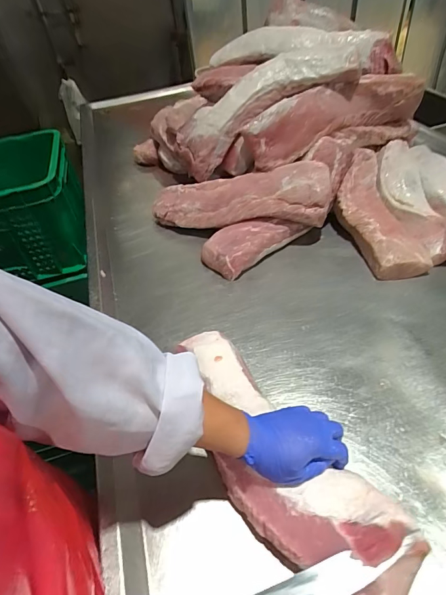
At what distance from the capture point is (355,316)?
2.333ft

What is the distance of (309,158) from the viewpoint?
0.884 metres

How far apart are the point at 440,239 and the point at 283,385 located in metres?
0.493

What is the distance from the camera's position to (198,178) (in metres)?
0.948

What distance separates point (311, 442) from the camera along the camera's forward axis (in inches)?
17.28

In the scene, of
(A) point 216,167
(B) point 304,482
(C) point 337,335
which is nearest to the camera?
(B) point 304,482

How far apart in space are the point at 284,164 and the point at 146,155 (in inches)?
23.51

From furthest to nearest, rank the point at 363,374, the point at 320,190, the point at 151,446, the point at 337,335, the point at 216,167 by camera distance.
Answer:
1. the point at 216,167
2. the point at 320,190
3. the point at 337,335
4. the point at 363,374
5. the point at 151,446

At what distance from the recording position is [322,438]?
0.446m

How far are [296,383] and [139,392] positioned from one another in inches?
13.32

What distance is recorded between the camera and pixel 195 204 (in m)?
0.923

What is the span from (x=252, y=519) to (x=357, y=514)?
123 mm

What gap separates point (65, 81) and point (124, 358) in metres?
2.161

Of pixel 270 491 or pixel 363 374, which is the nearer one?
pixel 270 491

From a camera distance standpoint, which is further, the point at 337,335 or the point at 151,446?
the point at 337,335

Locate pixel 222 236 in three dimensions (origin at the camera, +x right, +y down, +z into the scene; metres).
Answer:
(-0.002, -0.142, 0.858)

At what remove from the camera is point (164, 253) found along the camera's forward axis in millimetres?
931

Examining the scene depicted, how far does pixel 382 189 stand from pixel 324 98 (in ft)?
0.864

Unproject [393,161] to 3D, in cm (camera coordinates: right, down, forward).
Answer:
(44.1, -35.3, 94.8)

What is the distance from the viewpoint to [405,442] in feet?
1.748

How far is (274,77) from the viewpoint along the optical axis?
871 millimetres

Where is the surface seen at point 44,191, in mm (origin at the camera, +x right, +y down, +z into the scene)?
(-402, -238, 822)

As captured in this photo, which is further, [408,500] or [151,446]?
[408,500]
